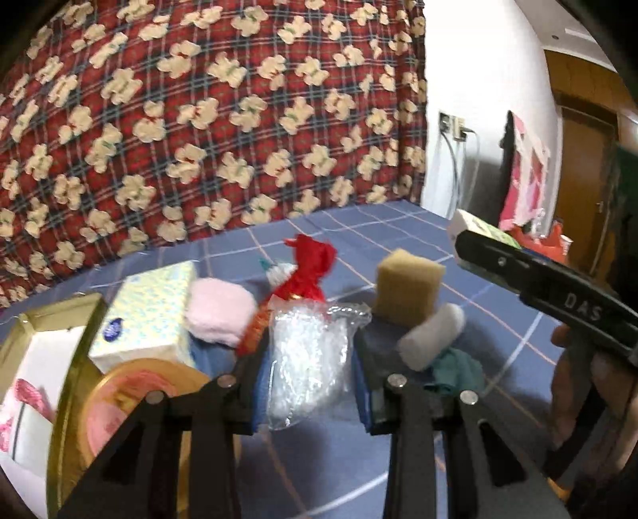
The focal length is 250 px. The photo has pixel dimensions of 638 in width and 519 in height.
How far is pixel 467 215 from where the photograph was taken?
149 millimetres

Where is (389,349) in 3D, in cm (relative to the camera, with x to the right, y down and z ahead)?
(7.0, 6.9, 20.5)

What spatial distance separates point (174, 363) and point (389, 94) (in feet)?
2.236

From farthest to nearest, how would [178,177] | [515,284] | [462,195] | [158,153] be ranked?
1. [462,195]
2. [178,177]
3. [158,153]
4. [515,284]

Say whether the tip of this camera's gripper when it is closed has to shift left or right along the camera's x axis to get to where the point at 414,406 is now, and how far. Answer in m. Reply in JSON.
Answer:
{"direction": "right", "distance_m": 0.032}

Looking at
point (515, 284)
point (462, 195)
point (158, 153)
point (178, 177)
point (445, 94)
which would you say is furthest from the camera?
point (462, 195)

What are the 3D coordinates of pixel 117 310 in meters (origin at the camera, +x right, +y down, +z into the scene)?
(-0.178, 0.035, 0.170)

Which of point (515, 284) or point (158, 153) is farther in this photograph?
point (158, 153)

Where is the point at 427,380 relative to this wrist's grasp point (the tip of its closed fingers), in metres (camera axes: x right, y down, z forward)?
(0.094, 0.053, 0.039)

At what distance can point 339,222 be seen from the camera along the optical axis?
48.9 cm

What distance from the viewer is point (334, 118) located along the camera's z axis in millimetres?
453

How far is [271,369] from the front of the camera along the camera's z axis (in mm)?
98

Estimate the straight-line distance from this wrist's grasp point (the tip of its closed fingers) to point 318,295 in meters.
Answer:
0.046

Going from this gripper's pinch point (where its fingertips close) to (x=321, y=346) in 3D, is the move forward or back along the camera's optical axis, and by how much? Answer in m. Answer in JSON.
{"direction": "back", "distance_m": 0.026}

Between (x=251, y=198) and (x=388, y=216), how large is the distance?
0.991 ft

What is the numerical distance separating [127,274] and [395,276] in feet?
1.338

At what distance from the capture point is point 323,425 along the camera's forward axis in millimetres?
144

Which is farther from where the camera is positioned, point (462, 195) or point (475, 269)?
point (462, 195)

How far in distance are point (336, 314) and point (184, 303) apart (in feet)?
0.462

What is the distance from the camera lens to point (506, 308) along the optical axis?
0.235 m

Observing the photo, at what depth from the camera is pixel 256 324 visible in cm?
17.6

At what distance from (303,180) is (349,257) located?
240 mm

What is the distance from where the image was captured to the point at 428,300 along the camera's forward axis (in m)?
0.197

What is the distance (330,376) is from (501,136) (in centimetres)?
98.5

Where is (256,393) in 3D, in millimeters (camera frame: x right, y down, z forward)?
(-19, 41, 74)

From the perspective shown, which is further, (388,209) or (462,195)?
(462,195)

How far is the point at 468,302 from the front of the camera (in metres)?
0.253
